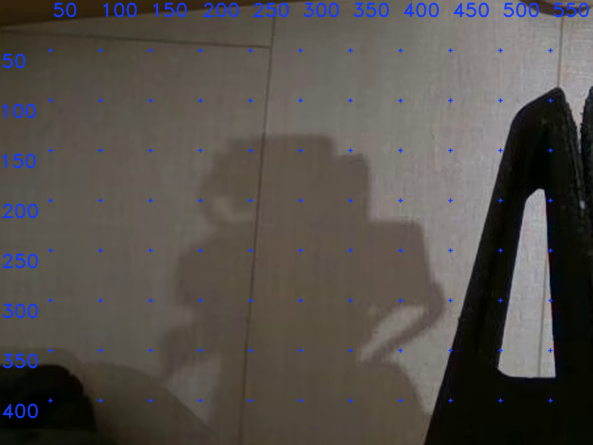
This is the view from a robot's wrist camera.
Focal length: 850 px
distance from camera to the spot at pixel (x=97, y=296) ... 65.9 centimetres
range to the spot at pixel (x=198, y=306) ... 63.8 centimetres
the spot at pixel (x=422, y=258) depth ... 59.3 centimetres
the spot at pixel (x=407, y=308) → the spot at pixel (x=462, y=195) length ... 8.7 centimetres
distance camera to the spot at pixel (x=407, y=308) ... 59.7 centimetres
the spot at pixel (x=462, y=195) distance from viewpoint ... 58.3 centimetres
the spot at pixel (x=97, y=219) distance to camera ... 65.7 centimetres
